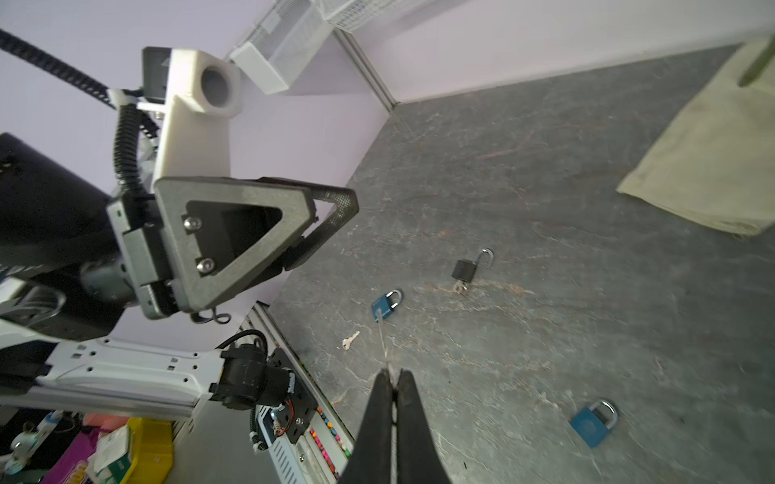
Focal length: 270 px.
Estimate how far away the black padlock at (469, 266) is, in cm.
42.0
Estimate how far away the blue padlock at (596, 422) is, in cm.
25.8
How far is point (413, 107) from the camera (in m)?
0.811
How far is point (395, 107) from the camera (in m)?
0.880
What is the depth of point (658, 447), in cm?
24.1
